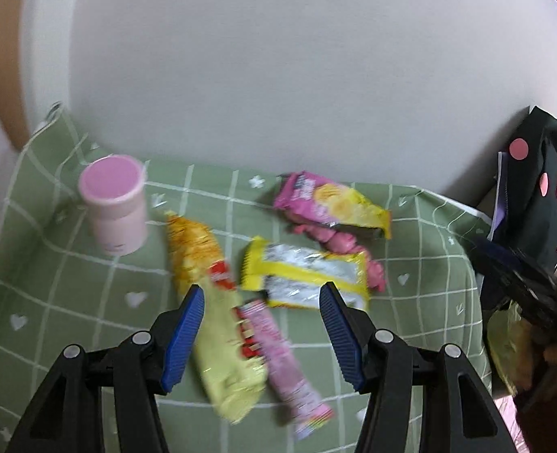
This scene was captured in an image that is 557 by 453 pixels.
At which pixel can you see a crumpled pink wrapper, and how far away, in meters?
(342, 243), 0.257 meters

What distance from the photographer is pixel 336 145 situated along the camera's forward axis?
261mm

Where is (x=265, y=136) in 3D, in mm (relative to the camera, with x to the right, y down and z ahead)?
(-13, -93, 244)

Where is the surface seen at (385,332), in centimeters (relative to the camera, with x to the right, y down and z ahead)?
(4.0, 3.8, 7.9)

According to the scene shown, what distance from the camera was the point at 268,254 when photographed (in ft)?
0.713

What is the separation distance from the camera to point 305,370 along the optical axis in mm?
179

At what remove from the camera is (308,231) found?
0.890 ft

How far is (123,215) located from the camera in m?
0.146

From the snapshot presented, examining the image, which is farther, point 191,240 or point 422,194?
point 422,194

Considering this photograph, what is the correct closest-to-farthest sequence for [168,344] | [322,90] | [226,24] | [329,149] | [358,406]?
[168,344] → [226,24] → [358,406] → [322,90] → [329,149]

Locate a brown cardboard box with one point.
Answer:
(0, 72)

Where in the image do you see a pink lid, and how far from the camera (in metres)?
(112, 179), 0.140 metres

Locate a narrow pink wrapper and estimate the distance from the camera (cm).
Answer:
[283, 360], 17.0 cm

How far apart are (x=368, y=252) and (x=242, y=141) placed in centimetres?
19.4

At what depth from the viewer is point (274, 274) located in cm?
20.7

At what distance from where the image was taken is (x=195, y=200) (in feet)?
0.779

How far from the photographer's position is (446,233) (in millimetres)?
299

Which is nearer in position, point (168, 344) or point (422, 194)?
point (168, 344)

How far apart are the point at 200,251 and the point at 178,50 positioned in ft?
0.557

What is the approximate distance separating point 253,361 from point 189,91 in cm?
22.7

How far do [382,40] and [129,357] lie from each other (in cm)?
27.6
